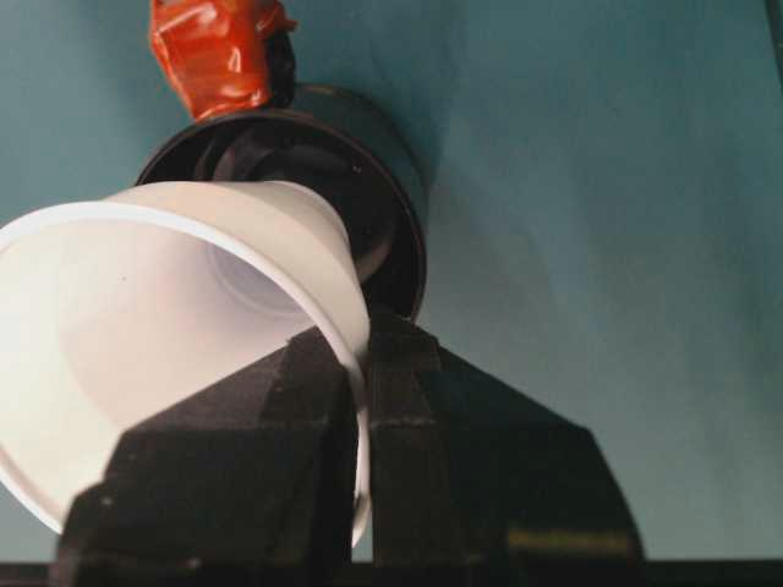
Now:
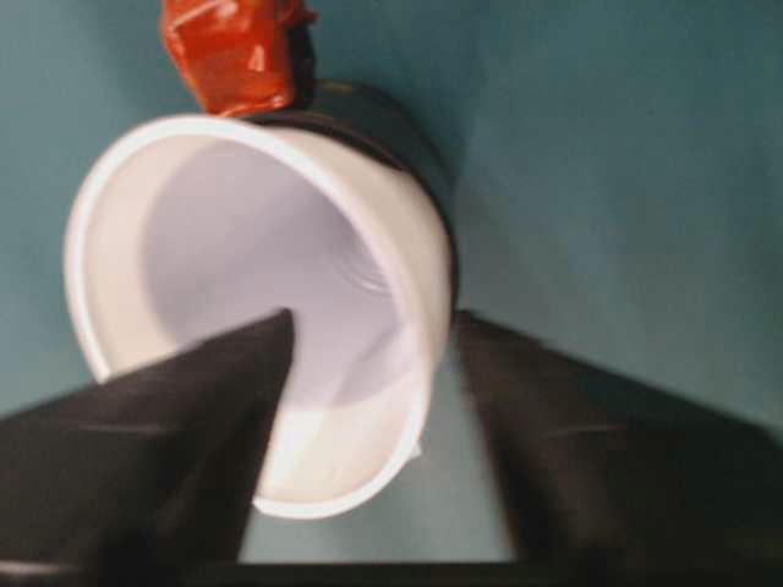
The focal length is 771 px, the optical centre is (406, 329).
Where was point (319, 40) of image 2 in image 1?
[302, 47]
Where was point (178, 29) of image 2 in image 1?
[163, 35]
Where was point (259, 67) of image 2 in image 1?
[237, 69]
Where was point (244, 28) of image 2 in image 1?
[223, 33]
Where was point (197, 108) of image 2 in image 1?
[184, 108]
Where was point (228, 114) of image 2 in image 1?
[210, 112]
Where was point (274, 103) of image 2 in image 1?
[252, 102]
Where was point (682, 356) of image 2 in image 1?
[654, 344]
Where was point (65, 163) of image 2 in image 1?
[65, 166]
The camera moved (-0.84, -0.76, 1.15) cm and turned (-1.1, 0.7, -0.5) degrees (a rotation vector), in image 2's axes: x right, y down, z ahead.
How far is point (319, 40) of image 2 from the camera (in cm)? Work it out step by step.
Match in image 1: (302, 47)
Lens distortion: small
Without the rotation = (302, 47) rotated by (1.1, -0.7, 0.5) degrees = (294, 29)
Disparity in x = 294 − 319 = -25 px
Pixels from centre = 294 − 406 = -112 px
Depth = (focal length × move right − pixels from centre × move ahead) ÷ disparity = (771 × (-0.84) − (-112) × 1.15) ÷ (-25) = (-647.64 − (-128.8)) ÷ (-25) = -518.84 ÷ (-25) = 20.8 cm
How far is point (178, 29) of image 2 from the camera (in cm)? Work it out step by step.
Match in image 1: (163, 35)
Lens distortion: small
Without the rotation = (163, 35) rotated by (1.1, -0.7, 0.5) degrees = (153, 15)
Disparity in x = 153 − 178 = -25 px
Pixels from centre = 153 − 406 = -253 px
Depth = (focal length × move right − pixels from centre × move ahead) ÷ disparity = (771 × (-0.84) − (-253) × 1.15) ÷ (-25) = (-647.64 − (-290.95)) ÷ (-25) = -356.69 ÷ (-25) = 14.3 cm
